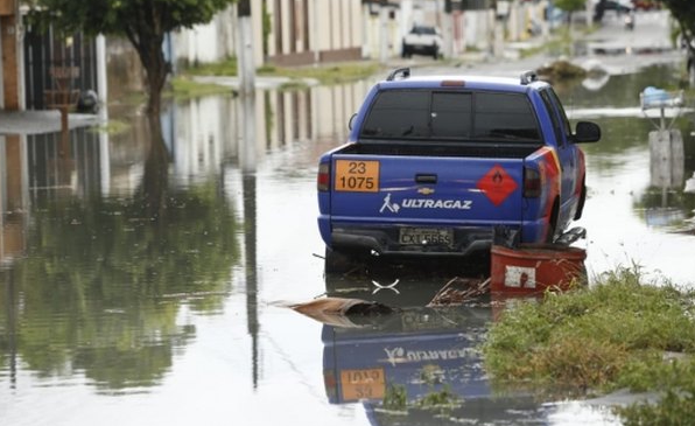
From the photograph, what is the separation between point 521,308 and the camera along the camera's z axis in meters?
12.7

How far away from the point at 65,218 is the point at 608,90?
3165 centimetres

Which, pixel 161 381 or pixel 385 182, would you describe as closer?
pixel 161 381

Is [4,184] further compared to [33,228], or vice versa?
[4,184]

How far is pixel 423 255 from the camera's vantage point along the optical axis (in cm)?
1528

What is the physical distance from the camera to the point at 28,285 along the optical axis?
51.1 feet

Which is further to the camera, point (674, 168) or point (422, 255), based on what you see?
point (674, 168)

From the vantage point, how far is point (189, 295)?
14.8m

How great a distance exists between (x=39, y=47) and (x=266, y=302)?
3172cm

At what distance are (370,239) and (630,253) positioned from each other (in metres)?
2.79

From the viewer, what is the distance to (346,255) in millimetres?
15917

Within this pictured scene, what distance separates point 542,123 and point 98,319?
4.38 meters

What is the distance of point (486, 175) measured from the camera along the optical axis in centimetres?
1490

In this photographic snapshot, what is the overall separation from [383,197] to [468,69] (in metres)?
52.8

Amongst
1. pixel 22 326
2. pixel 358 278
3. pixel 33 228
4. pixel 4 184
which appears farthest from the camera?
pixel 4 184

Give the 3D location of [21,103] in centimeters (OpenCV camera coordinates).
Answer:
(-737, -248, 4375)

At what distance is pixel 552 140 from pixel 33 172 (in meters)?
13.3

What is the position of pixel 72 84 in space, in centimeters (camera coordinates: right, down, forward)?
(-652, -304, 4591)

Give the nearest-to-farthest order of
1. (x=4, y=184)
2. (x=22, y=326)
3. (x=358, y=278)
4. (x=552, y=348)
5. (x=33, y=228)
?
(x=552, y=348) < (x=22, y=326) < (x=358, y=278) < (x=33, y=228) < (x=4, y=184)

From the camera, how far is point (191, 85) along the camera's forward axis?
56.1 metres

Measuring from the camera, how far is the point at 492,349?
38.2ft

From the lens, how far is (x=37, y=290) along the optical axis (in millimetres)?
15295

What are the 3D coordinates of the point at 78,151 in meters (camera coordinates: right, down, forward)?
(-4.50, -1.04, 32.41)
